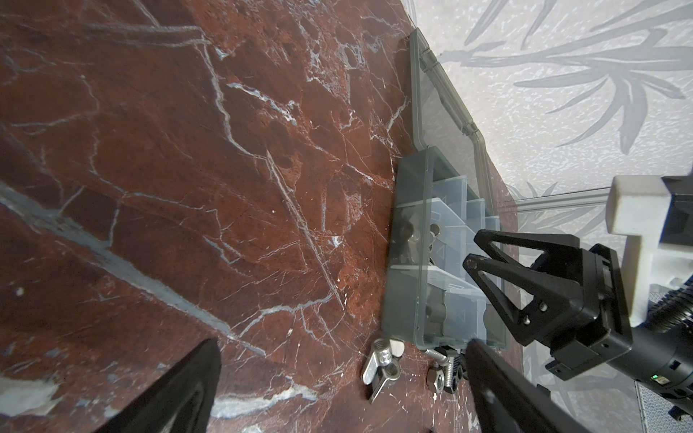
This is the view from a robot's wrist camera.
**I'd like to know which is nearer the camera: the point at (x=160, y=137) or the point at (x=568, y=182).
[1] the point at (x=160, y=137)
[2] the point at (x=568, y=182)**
[1] the point at (x=160, y=137)

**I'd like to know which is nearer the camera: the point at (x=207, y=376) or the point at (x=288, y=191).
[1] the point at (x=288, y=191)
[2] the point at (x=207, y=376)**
[2] the point at (x=207, y=376)

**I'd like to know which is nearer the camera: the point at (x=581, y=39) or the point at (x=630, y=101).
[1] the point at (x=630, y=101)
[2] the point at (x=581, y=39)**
[2] the point at (x=581, y=39)

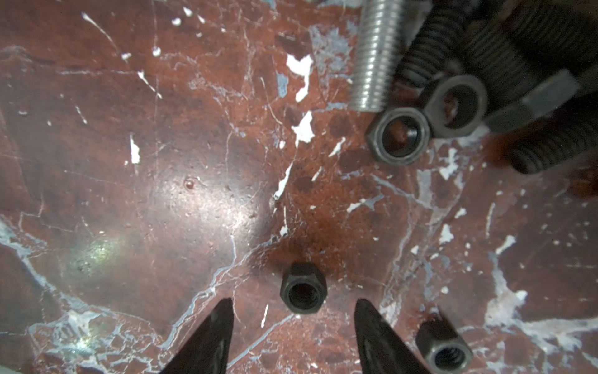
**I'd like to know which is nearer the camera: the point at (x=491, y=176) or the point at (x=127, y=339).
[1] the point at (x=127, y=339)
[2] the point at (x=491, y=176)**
[2] the point at (x=491, y=176)

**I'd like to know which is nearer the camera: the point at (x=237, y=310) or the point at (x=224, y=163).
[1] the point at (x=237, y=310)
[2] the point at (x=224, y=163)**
[2] the point at (x=224, y=163)

